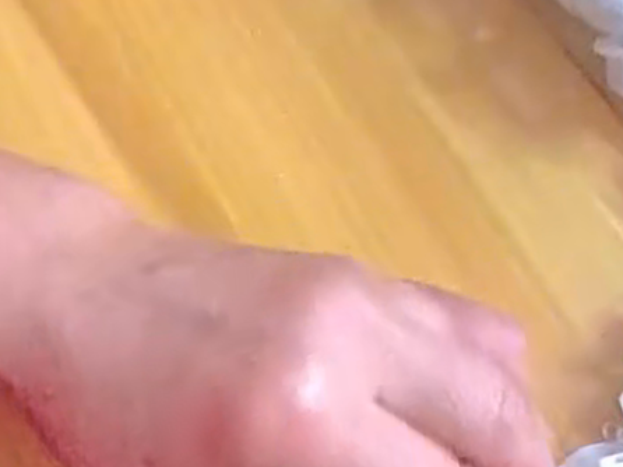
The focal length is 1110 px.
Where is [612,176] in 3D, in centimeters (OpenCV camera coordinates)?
(8.8, -1.7, 32.0)

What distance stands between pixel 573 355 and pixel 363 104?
98mm

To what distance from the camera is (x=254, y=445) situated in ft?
0.720

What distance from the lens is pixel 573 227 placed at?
1.035ft

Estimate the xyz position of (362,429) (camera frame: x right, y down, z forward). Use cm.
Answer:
(1.0, 3.9, 22.4)

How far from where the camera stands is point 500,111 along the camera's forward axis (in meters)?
0.331

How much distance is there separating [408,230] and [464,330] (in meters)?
0.072

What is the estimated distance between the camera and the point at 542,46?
1.107ft

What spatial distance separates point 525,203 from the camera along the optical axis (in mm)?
321

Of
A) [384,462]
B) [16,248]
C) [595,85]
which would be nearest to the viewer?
[384,462]

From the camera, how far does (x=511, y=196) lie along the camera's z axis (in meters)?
0.322

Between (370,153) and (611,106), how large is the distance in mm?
74

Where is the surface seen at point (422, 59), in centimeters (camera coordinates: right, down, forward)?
(3.4, -5.3, 33.8)

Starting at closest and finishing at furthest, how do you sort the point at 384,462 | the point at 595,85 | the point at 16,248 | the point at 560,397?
the point at 384,462
the point at 16,248
the point at 560,397
the point at 595,85

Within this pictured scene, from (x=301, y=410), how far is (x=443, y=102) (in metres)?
0.145

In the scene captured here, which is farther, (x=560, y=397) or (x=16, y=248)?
(x=560, y=397)

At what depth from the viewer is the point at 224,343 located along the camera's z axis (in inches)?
9.04

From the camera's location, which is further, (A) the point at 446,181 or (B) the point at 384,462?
(A) the point at 446,181

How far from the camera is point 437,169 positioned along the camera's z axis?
0.327 metres

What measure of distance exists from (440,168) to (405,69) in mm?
34

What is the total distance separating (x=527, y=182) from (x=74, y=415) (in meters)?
0.152

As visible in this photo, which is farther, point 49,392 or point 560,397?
point 560,397

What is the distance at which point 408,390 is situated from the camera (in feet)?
0.772
